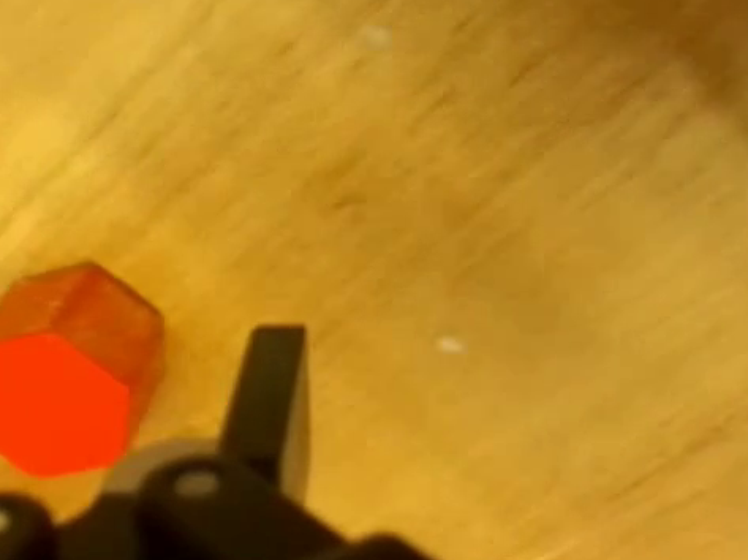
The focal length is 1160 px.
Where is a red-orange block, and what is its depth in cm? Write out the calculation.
Position in the image: (62, 366)
Edge pixels: (6, 458), (123, 283)
Apparent size = sqrt((123 - 6)^2 + (458 - 283)^2) = 211 px
True size ≈ 4.4 cm
Depth = focal length * true size / apparent size = 1160 * 4.4 / 211 = 24.2 cm
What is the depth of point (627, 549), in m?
0.29
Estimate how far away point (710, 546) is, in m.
0.29
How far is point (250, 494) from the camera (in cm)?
11.2
